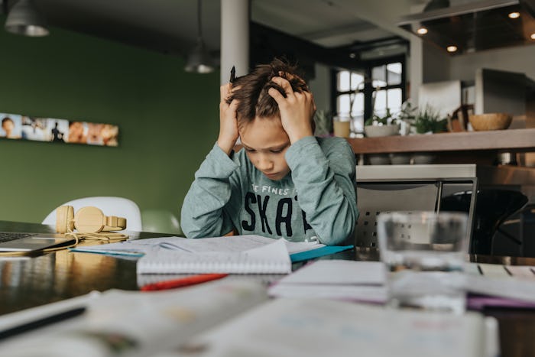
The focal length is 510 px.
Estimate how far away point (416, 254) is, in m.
0.473
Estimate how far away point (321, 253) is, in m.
0.881
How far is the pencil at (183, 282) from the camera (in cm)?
59.0
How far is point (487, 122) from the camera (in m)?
2.729
